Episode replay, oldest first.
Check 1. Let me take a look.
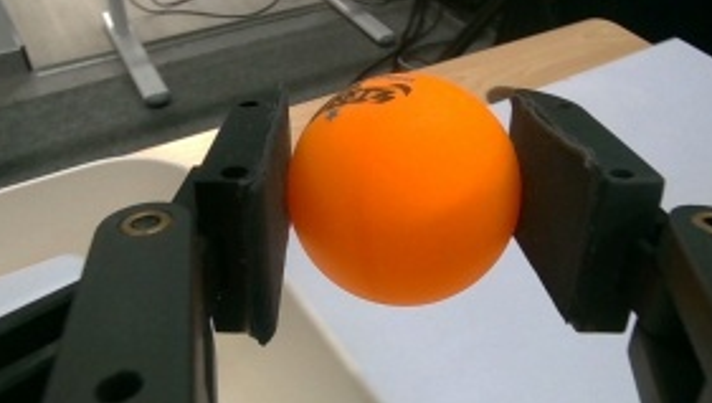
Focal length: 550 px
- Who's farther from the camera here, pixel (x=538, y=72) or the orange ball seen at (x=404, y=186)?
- Of pixel (x=538, y=72) and the orange ball seen at (x=404, y=186), the more distant from the viewpoint is pixel (x=538, y=72).
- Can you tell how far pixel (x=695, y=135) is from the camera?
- The distance from the camera to pixel (x=695, y=135) comes out to 499 mm.
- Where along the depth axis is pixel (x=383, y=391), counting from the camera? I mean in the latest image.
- The depth of pixel (x=383, y=391) is 299 mm.
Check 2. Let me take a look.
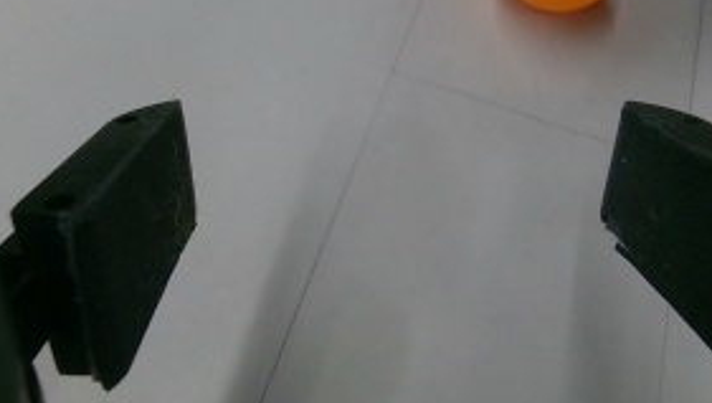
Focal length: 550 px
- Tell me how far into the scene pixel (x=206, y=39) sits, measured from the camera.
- The estimated depth of pixel (x=206, y=39) from the camera is 174 mm.
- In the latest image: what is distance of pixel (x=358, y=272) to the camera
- The camera is separated from pixel (x=358, y=272) by 146 mm.
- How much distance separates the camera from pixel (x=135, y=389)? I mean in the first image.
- From the lens, pixel (x=135, y=389) is about 55 mm away.
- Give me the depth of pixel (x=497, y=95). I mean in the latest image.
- In camera coordinates, pixel (x=497, y=95) has a depth of 170 mm.
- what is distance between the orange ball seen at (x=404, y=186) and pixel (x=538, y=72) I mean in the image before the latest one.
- The orange ball seen at (x=404, y=186) and pixel (x=538, y=72) are 545 mm apart.
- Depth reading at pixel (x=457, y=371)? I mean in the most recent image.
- The scene depth at pixel (x=457, y=371) is 137 mm.
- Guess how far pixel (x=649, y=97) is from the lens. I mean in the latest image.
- Pixel (x=649, y=97) lies at roughly 172 mm from the camera.
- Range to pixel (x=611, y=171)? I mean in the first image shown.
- From where the picture was taken, pixel (x=611, y=171) is about 82 mm away.
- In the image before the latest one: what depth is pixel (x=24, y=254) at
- The camera sees pixel (x=24, y=254) at a depth of 198 mm.
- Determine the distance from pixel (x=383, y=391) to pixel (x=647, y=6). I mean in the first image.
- The distance separating pixel (x=383, y=391) and pixel (x=647, y=6) is roughly 1415 mm.
